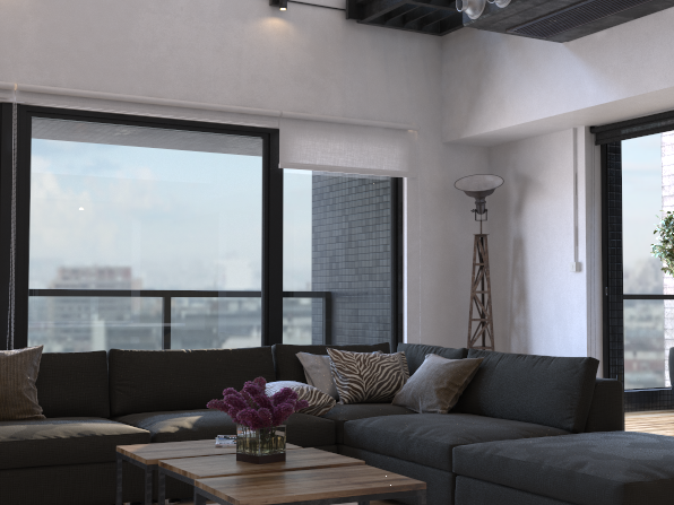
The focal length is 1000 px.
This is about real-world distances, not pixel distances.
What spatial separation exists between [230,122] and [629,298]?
183 inches

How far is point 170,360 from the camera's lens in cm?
544

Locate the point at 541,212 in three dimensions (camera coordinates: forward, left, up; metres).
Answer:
(6.61, -1.35, 0.26)

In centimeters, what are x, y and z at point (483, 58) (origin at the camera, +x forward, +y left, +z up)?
(655, -96, 127)

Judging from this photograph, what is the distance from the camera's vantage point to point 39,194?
5699mm

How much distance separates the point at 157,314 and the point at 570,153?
9.10 ft

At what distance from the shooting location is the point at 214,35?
6.16 m

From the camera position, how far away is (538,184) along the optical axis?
664 cm

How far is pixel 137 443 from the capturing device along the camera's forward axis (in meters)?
4.56

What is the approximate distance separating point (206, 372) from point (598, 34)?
2881mm

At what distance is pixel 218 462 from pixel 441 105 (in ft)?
12.9

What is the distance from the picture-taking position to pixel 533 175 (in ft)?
21.9

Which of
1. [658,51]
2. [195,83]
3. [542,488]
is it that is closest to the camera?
[542,488]

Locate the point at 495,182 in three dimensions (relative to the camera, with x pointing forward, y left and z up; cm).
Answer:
(674, -107, 47)

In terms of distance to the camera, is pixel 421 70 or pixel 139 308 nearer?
pixel 139 308

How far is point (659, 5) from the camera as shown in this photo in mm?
5095

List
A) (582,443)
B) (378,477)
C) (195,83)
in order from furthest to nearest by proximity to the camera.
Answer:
(195,83) → (582,443) → (378,477)

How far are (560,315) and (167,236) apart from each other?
2.53 m

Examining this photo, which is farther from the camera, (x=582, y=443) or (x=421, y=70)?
(x=421, y=70)

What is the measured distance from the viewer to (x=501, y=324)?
22.8 feet

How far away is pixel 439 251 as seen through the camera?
22.6ft

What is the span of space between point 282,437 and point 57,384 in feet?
6.15

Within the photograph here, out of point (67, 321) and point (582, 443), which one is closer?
point (582, 443)
